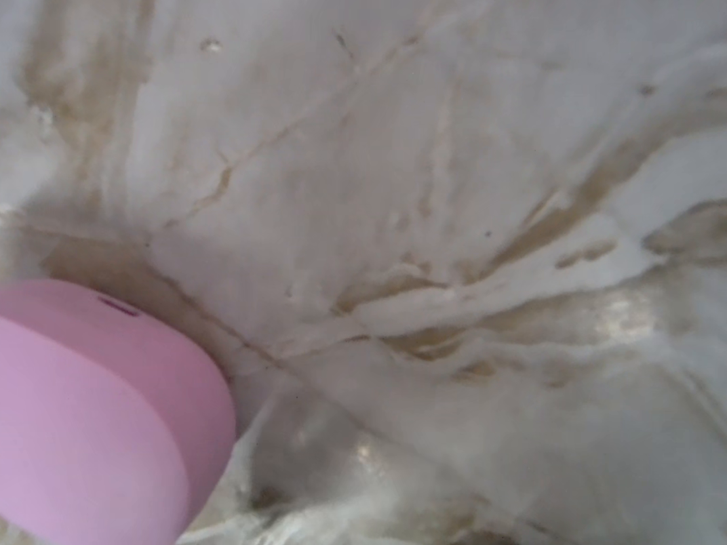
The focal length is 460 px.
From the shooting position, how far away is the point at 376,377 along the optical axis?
8.8 cm

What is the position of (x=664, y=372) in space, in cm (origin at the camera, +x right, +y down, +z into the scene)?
(5.1, 1.6, 7.7)

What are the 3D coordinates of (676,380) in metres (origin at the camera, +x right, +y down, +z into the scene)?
(0.054, 0.017, 0.077)

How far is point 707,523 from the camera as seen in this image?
81 millimetres

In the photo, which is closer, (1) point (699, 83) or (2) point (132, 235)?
(1) point (699, 83)

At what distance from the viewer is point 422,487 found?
91mm

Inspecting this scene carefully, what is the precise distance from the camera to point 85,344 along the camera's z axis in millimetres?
75

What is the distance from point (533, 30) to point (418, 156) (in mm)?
23

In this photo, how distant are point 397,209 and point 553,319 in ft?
0.107

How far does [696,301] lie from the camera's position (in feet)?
0.243

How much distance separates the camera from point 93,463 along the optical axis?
75 millimetres

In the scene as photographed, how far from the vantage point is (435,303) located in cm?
8.2

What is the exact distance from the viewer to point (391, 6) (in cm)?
7.4

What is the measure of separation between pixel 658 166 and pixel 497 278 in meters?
0.028

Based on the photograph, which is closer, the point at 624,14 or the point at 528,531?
the point at 624,14

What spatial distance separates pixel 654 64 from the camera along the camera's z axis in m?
0.069

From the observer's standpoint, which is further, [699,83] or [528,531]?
[528,531]

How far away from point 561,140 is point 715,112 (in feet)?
0.069

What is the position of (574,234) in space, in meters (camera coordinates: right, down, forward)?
(0.034, -0.006, 0.076)

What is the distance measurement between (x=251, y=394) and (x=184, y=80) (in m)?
0.057

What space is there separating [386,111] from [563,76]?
0.089 feet
